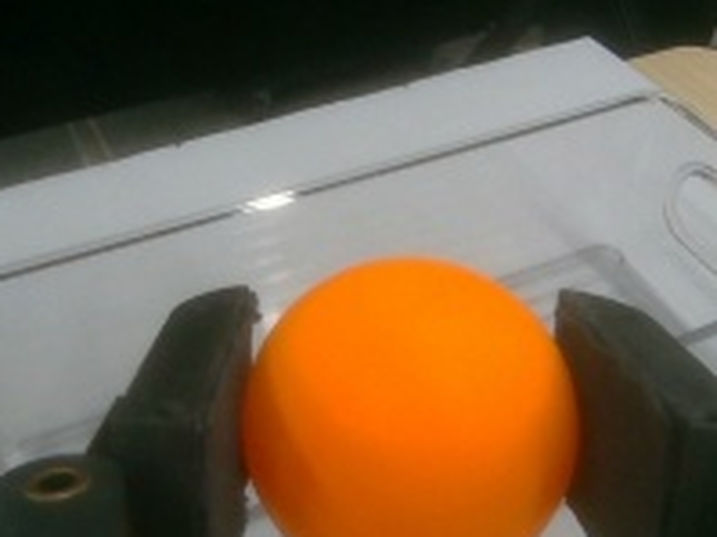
<question>For this image, determine the depth of the spot at <664, 473>. Use millimetres. No need to be exact.</question>
<answer>Approximately 70 mm</answer>
<question>What distance is there between the spot at <437, 138> and the spot at <423, 243>? Use millimetres. No need to be exact.</question>
<answer>Approximately 113 mm</answer>
<question>How much further away from here is the spot at <149, 171> than the spot at <84, 257>? Use millimetres. No need to be exact.</question>
<answer>Approximately 146 mm</answer>
<question>Please give distance of the spot at <174, 106> from the spot at <84, 257>. Use millimetres. No need to be exact.</question>
<answer>Approximately 1374 mm</answer>
<question>What's the depth of the spot at <437, 138> in this frame? Use millimetres. No need to be exact.</question>
<answer>Approximately 391 mm</answer>
<question>Is the spot at <207, 477> more than 40 mm from where the picture was taken?</question>
<answer>Yes</answer>
<question>between the spot at <174, 106> and the spot at <423, 243> which is further from camera</question>
<answer>The spot at <174, 106></answer>
